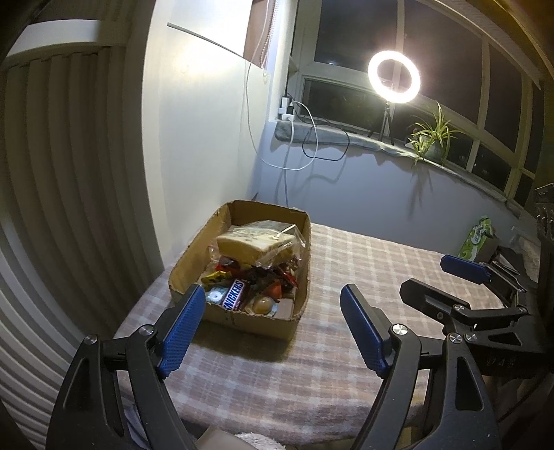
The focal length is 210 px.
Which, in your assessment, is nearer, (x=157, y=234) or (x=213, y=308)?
(x=213, y=308)

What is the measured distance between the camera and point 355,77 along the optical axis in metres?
1.14

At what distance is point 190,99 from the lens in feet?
0.97

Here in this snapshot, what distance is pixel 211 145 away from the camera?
422mm

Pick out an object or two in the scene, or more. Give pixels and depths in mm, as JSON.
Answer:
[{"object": "plaid cloth", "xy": [346, 263], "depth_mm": 402}]

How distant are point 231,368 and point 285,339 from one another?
0.08m

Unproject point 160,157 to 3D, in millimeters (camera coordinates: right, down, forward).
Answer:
(-167, -108, 271)

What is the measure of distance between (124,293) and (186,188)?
0.919 ft

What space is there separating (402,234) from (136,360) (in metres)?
1.07

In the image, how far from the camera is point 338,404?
175 millimetres

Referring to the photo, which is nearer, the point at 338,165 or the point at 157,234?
the point at 157,234

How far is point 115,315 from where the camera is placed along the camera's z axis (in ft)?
1.15

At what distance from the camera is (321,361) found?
227 mm

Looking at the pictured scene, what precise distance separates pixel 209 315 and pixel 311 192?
2.477 feet

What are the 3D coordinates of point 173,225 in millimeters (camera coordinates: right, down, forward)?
(-179, -8, 354)

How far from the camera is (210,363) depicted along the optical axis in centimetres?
20.9

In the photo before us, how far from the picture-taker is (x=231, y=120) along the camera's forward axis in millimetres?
486
